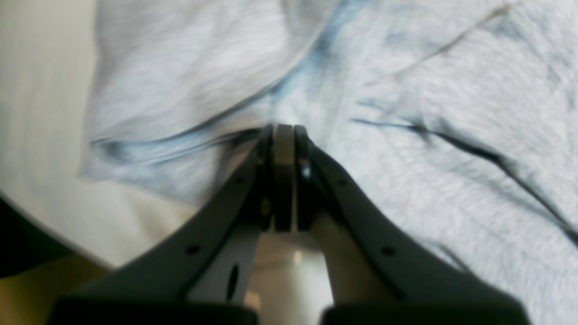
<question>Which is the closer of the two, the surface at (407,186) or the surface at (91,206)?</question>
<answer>The nearer one is the surface at (407,186).</answer>
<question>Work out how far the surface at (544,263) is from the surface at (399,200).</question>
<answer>approx 7.3 cm</answer>
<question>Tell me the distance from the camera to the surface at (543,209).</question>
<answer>11.9 cm from the camera.</answer>
